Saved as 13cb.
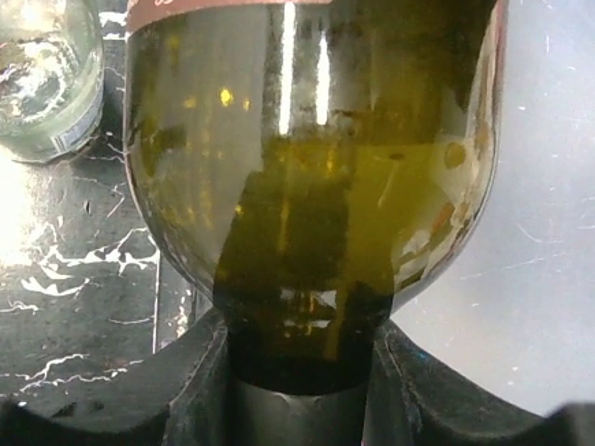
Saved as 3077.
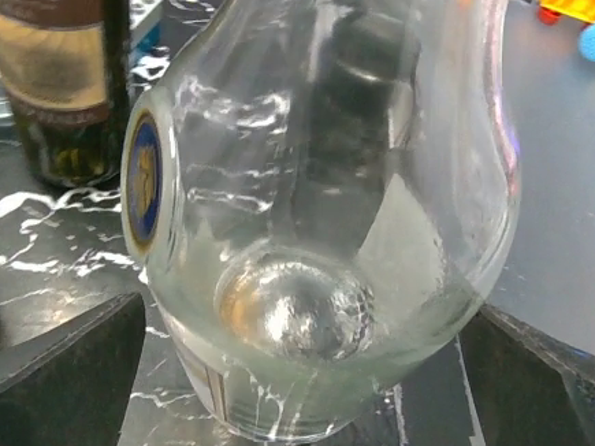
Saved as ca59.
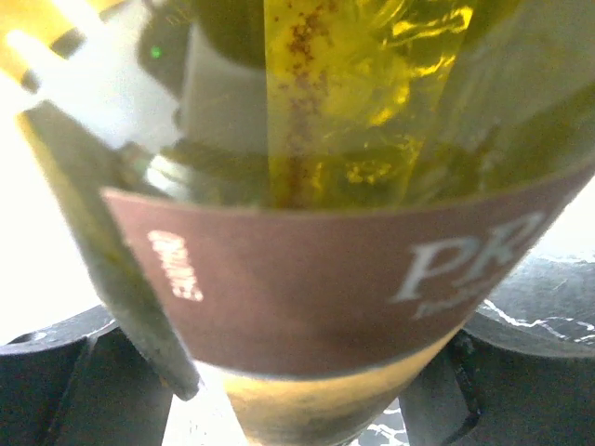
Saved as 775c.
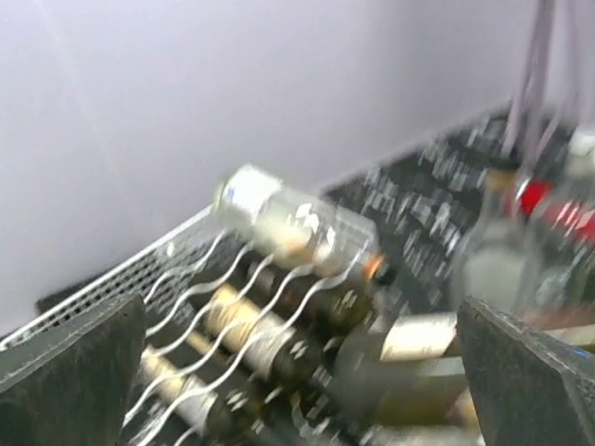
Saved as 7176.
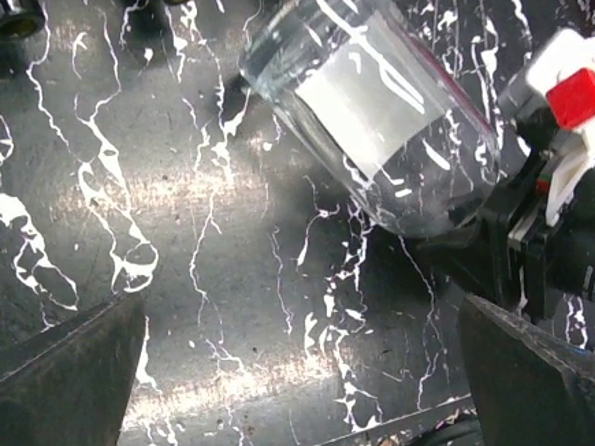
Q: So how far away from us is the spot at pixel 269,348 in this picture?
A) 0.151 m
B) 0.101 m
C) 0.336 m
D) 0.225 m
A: C
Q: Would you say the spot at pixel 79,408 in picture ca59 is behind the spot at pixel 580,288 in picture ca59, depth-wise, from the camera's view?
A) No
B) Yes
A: A
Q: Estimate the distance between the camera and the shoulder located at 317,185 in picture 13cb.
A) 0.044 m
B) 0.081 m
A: B
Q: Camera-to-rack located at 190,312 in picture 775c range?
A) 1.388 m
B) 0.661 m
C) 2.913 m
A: B
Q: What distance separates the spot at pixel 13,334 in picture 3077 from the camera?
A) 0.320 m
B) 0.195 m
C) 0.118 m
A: A
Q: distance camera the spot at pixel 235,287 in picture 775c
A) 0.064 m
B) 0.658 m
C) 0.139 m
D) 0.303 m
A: B
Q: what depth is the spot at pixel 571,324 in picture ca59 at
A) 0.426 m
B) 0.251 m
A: B
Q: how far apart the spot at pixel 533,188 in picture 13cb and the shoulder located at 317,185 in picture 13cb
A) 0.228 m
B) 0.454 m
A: B
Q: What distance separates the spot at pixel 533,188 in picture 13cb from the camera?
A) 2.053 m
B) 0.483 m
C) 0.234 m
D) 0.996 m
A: B
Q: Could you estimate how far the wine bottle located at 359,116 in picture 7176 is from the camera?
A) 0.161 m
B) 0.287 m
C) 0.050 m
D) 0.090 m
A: B
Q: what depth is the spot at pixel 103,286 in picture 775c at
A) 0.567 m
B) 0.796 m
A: B
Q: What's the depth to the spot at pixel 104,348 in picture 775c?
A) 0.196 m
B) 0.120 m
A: B
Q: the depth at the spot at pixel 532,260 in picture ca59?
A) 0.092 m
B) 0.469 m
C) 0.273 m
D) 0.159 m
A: C
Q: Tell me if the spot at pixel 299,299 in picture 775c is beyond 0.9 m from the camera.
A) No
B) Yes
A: A
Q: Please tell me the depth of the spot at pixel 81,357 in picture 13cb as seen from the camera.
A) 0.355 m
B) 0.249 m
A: A
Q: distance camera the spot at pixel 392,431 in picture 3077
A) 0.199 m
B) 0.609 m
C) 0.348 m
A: C
